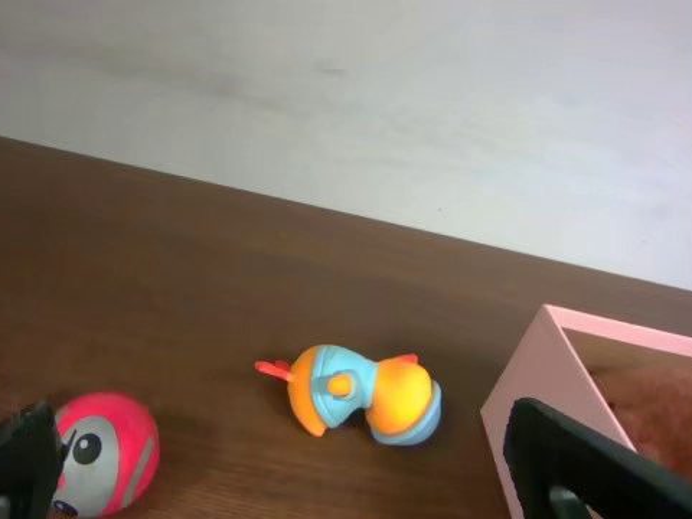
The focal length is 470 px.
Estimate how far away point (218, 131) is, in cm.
59.4
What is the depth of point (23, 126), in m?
0.62
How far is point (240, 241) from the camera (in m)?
0.51
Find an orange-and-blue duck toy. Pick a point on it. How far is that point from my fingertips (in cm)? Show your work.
Where the fingertips would meet: pixel (283, 426), depth ≈ 9.5 cm
Orange-and-blue duck toy: pixel (339, 382), depth ≈ 28.2 cm
Ahead = object depth - fingertip depth = 28.2 - 9.5 = 18.7 cm
Right of the fingertips ≈ 3.2 cm
Down from the fingertips ≈ 4.0 cm
Total distance = √(ahead² + right² + down²) = √(18.7² + 3.2² + 4.0²) = 19.4 cm
